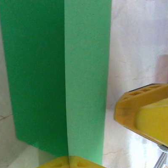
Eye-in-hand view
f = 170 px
How far to the left or right of where the gripper is pointing is the sheet at [62, 76]? Give it in mm. Number only. Use signs: + is left.
3

the depth at the sheet at [62, 76]? Give it in mm. Number only.
72

